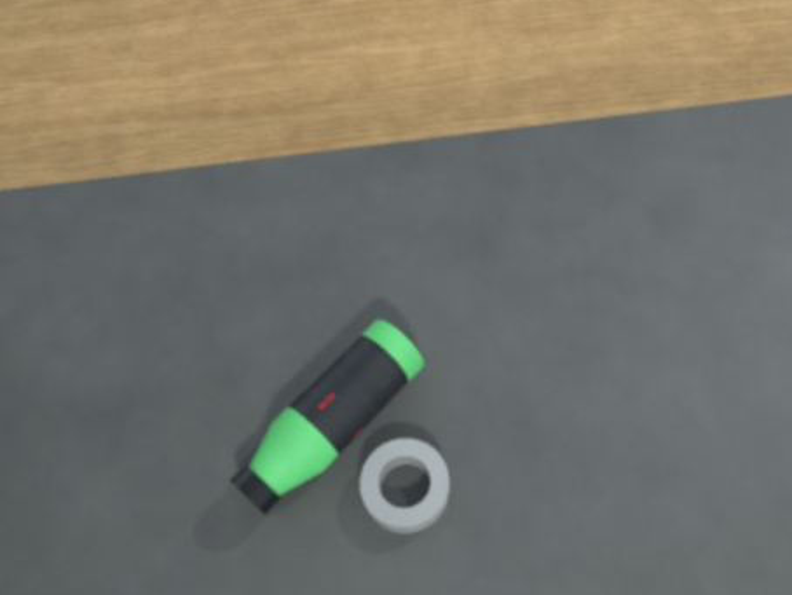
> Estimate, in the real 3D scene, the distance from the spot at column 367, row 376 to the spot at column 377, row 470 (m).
0.058 meters
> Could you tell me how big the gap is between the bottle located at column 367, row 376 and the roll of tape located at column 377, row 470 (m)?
0.015 meters
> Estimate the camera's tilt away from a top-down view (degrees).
29°
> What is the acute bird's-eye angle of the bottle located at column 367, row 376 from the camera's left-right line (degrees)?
47°
